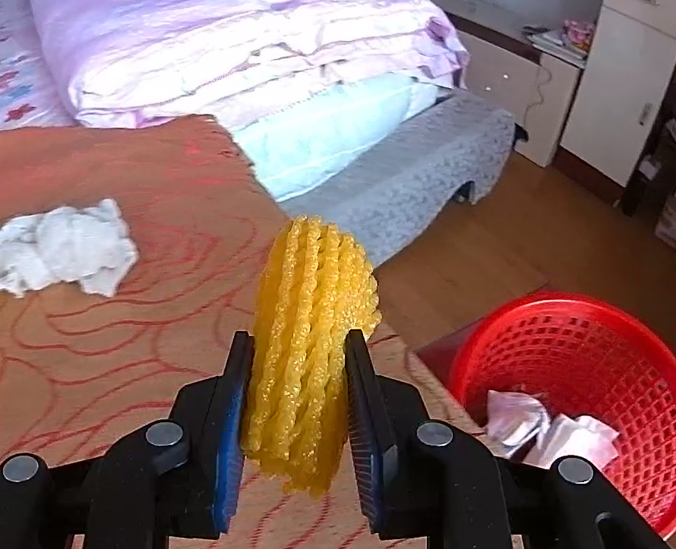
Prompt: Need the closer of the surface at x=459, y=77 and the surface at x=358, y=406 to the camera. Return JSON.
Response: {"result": "surface at x=358, y=406"}

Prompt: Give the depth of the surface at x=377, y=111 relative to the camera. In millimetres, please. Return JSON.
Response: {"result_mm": 893}

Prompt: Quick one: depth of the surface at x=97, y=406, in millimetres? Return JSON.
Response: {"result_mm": 190}

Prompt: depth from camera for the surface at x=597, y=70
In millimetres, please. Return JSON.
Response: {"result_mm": 1193}

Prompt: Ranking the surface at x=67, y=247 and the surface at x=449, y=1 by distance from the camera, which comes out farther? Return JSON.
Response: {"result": "surface at x=449, y=1"}

